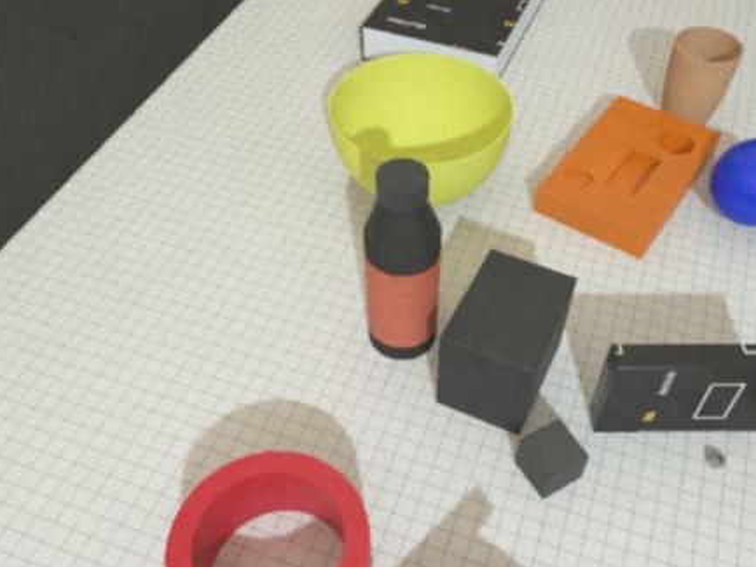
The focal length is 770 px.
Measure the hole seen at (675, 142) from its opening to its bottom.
14 millimetres
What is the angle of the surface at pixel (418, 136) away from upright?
47 degrees
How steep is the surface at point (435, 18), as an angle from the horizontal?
0 degrees
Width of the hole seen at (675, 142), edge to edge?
31 millimetres
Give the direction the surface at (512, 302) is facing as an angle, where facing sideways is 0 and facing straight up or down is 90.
90 degrees
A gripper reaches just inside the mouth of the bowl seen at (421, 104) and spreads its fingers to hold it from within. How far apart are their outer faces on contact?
134 millimetres
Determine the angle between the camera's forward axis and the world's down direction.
41 degrees
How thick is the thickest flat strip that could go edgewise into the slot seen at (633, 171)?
26 millimetres
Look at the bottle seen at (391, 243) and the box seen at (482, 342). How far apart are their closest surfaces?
20 millimetres
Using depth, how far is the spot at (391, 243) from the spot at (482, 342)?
76 millimetres
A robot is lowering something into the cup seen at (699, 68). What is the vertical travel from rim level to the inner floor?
69 millimetres
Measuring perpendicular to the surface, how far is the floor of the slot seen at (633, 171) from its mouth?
9 millimetres
